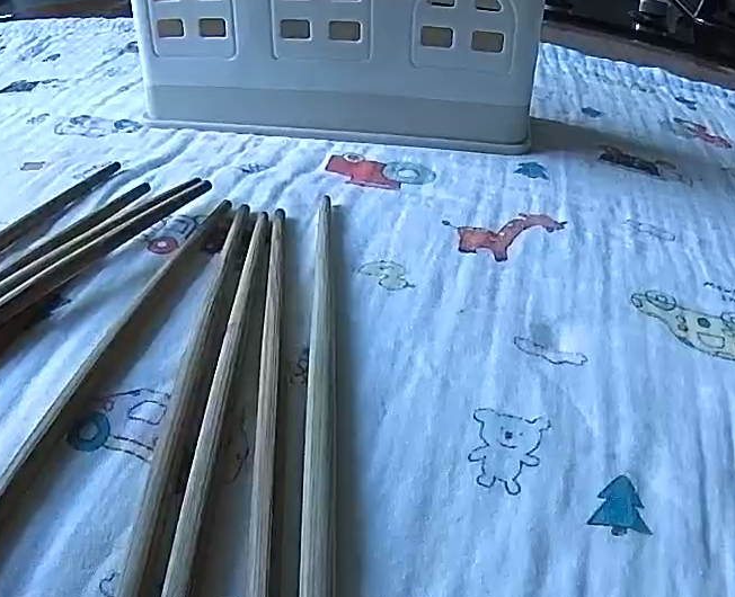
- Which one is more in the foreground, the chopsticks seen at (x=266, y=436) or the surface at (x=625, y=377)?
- The chopsticks seen at (x=266, y=436)
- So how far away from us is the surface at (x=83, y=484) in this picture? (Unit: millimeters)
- Roughly 154 mm
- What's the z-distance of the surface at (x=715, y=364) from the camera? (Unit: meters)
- Roughly 0.203 m
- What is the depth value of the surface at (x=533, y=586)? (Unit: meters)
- Roughly 0.138 m
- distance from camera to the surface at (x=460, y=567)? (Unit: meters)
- Roughly 0.141 m
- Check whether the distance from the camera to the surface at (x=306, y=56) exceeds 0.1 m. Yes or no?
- Yes
